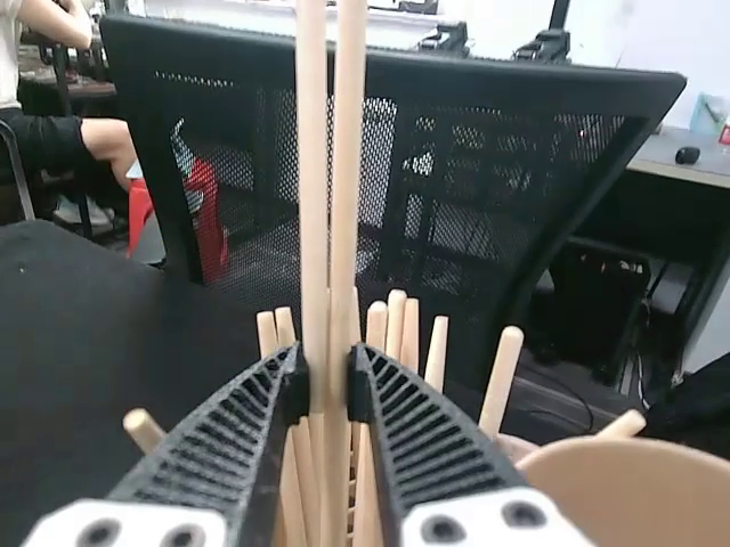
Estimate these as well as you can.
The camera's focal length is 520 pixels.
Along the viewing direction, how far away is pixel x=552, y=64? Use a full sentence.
Pixel x=552, y=64 has a depth from the camera of 35.3 cm.

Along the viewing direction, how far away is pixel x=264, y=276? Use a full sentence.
Pixel x=264, y=276 has a depth from the camera of 49.8 cm.

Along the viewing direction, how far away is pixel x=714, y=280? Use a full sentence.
Pixel x=714, y=280 has a depth from the camera of 147.1 cm.

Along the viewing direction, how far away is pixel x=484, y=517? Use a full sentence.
Pixel x=484, y=517 has a depth from the camera of 7.3 cm.

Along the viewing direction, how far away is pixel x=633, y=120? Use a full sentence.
Pixel x=633, y=120 has a depth from the camera of 40.5 cm.

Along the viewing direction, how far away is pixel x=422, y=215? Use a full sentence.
Pixel x=422, y=215 has a depth from the camera of 46.2 cm.

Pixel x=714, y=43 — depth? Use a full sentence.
Pixel x=714, y=43 has a depth from the camera of 153.1 cm.

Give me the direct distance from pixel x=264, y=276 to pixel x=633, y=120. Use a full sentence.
The direct distance between pixel x=264, y=276 and pixel x=633, y=120 works out to 34.2 cm.

